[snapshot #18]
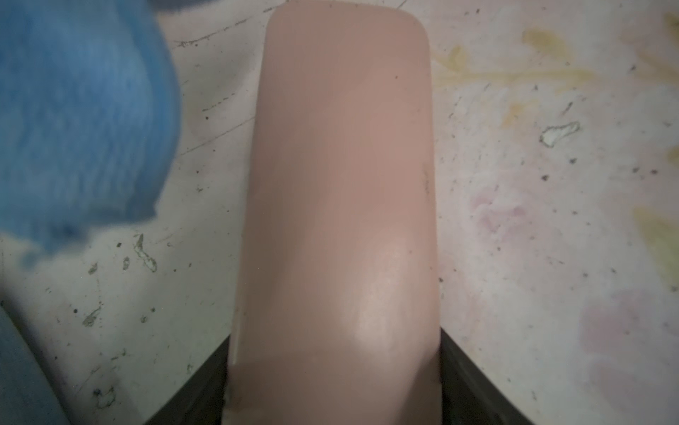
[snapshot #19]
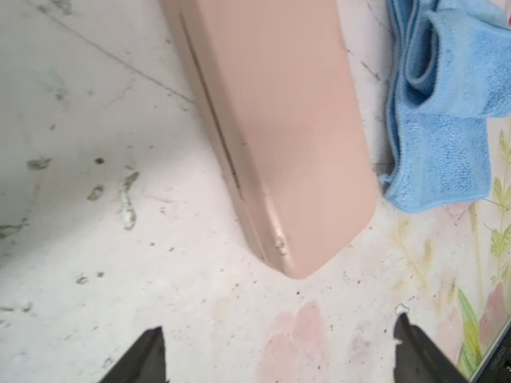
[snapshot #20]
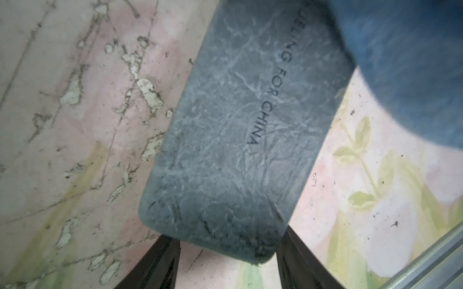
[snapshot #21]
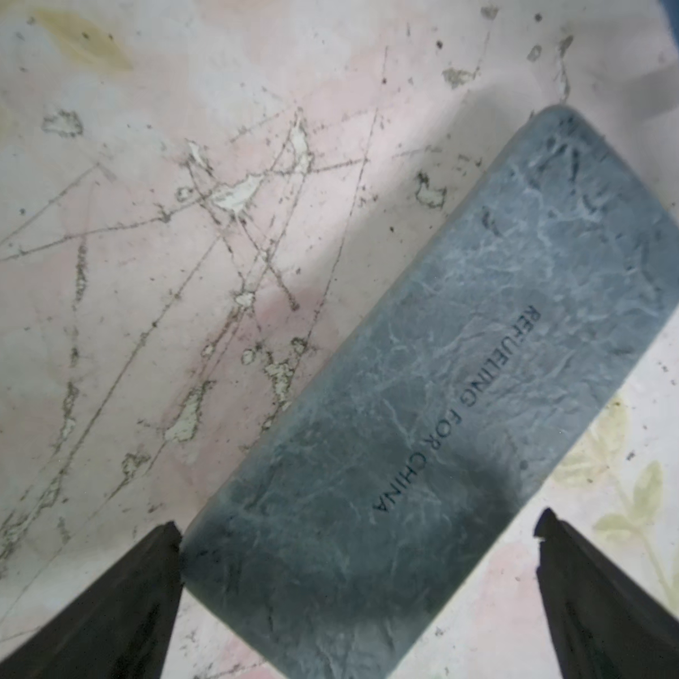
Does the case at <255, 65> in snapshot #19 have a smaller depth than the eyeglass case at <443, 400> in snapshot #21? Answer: Nope.
